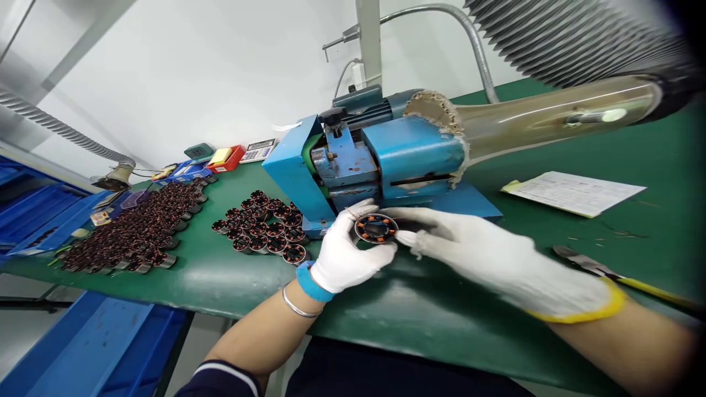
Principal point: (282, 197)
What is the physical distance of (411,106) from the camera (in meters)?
0.254

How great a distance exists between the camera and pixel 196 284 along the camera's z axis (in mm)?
400

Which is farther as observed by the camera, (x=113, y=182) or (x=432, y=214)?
(x=113, y=182)

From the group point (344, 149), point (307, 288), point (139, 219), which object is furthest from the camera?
point (139, 219)

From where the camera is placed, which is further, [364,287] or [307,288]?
[364,287]

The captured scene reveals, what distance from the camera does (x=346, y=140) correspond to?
10.84 inches

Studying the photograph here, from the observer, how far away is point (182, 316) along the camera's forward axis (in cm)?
48.5

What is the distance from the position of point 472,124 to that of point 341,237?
0.218 metres

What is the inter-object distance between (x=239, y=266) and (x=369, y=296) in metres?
0.274

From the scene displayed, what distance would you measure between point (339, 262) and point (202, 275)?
35.9 centimetres

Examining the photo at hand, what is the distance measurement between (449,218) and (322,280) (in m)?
0.163

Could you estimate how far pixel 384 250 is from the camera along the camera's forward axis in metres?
0.191

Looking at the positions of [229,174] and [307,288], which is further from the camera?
[229,174]

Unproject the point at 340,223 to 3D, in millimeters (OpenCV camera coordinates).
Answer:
(71, 42, 213)

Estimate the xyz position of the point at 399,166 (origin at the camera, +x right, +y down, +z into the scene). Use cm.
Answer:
(13.0, -4.7, 19.4)

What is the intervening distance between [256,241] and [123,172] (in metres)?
1.066

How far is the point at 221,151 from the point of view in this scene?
85.5cm

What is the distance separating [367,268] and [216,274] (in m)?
0.350

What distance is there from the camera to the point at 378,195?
0.812ft

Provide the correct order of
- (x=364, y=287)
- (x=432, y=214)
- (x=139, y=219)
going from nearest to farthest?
(x=432, y=214) < (x=364, y=287) < (x=139, y=219)

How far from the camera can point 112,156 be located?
0.959 m

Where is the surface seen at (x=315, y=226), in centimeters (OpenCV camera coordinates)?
(6.1, 7.0, 32.1)

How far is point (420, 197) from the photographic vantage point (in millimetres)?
275
